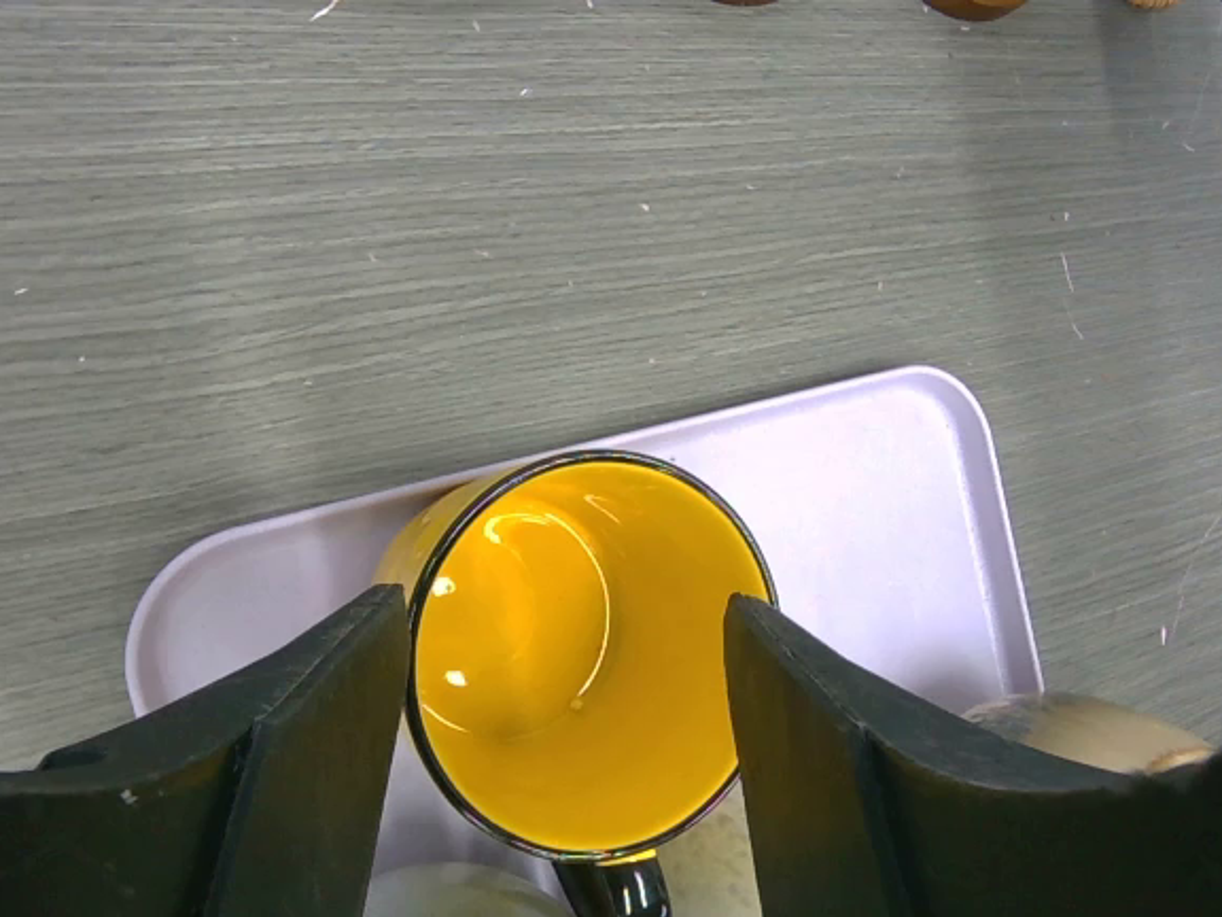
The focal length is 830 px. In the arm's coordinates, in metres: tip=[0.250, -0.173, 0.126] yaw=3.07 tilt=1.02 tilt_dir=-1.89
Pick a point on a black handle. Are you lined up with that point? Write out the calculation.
Black handle: at (620, 901)
Spot straight below the gripper: (434, 599)
Offset right in the image: about 0.032 m
Offset up in the image: about -0.070 m
Image right, in the arm's axes = (cos(yaw), sin(yaw)) = (cos(3.07), sin(3.07)) = (-0.997, 0.072)
Image up, in the arm's axes = (-sin(yaw), cos(yaw)) = (-0.072, -0.997)
Move = offset right * image right + offset up * image up = 0.032 * (-0.997, 0.072) + (-0.070) * (-0.072, -0.997) = (-0.027, 0.072) m
Goal = tip + move = (0.250, -0.173) + (-0.027, 0.072) = (0.223, -0.101) m
Length of the move = sqrt((-0.027)^2 + 0.072^2) = 0.077 m
Lined up (within 0.02 m)? 0.077 >= 0.02, so no
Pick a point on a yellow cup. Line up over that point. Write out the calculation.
Yellow cup: at (571, 578)
Spot straight below the gripper: (434, 599)
Offset right in the image: about 0.042 m
Offset up in the image: about 0.007 m
Image right, in the arm's axes = (cos(yaw), sin(yaw)) = (cos(3.07), sin(3.07)) = (-0.997, 0.072)
Image up, in the arm's axes = (-sin(yaw), cos(yaw)) = (-0.072, -0.997)
Move = offset right * image right + offset up * image up = 0.042 * (-0.997, 0.072) + 0.007 * (-0.072, -0.997) = (-0.042, -0.004) m
Goal = tip + move = (0.250, -0.173) + (-0.042, -0.004) = (0.208, -0.177) m
Length of the move = sqrt((-0.042)^2 + (-0.004)^2) = 0.042 m
Lined up to begin with (within 0.02 m)? 0.042 >= 0.02, so no
